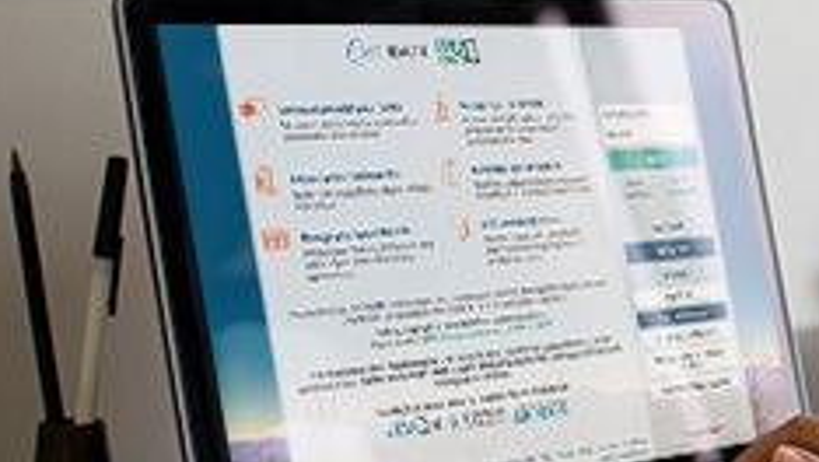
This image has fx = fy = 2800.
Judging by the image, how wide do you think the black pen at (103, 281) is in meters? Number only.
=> 0.01
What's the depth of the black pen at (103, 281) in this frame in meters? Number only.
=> 1.28
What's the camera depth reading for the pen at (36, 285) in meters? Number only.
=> 1.27
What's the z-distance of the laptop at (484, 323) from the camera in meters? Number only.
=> 1.35
